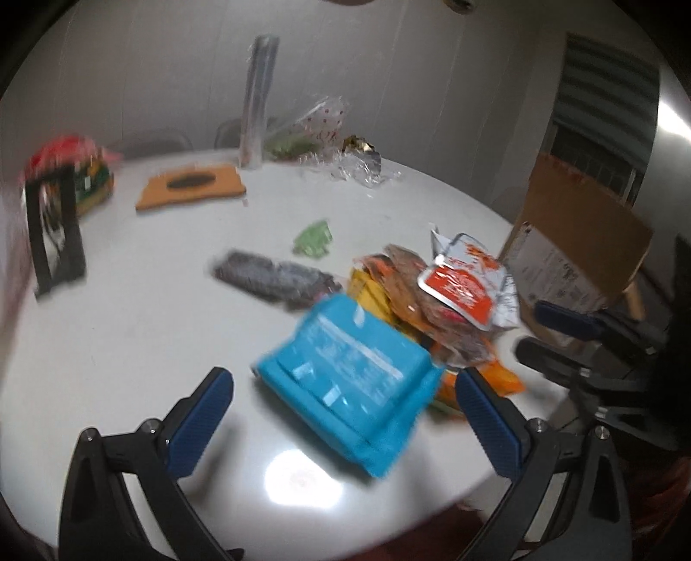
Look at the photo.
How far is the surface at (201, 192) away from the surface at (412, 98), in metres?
1.265m.
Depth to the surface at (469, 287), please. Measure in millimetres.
193mm.
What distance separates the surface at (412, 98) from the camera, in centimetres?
107.4cm.
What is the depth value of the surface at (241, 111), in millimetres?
849mm.
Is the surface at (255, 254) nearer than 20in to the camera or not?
Yes.
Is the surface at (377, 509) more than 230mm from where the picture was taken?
No.
